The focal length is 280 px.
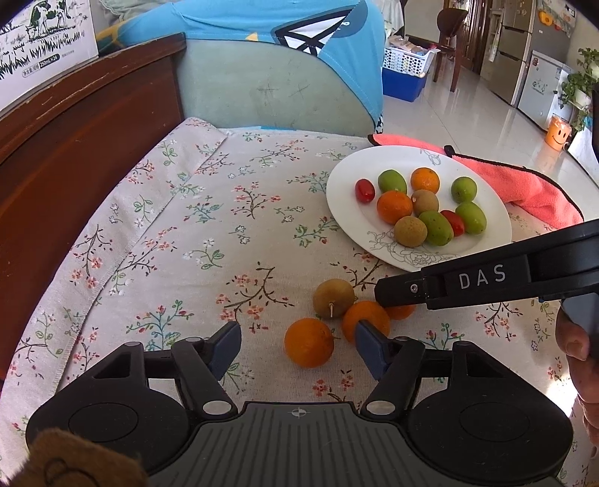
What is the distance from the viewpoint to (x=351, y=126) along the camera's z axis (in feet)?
1.313

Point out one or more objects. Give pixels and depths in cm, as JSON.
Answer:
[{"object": "flowered table", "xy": [210, 239], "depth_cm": 25.0}]

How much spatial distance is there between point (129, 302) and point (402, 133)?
1313 millimetres

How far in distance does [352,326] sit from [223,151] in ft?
1.043

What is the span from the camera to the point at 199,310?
20.1 centimetres

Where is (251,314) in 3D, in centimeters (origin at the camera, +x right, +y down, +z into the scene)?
(-3.6, 4.1, 20.1)

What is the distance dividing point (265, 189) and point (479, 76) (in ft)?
14.214

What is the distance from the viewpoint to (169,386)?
6.22 inches

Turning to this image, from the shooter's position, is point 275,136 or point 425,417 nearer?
point 425,417

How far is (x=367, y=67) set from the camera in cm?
32.5

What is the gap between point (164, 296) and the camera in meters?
0.210

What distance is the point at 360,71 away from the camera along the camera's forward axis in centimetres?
33.0

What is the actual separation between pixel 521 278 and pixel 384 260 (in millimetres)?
147

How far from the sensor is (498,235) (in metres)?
0.236

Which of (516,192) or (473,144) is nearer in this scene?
(516,192)

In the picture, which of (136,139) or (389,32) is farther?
(389,32)

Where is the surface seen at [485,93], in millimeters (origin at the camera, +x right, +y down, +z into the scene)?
(2048, -1832, 2183)

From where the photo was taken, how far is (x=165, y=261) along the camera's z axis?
234 mm
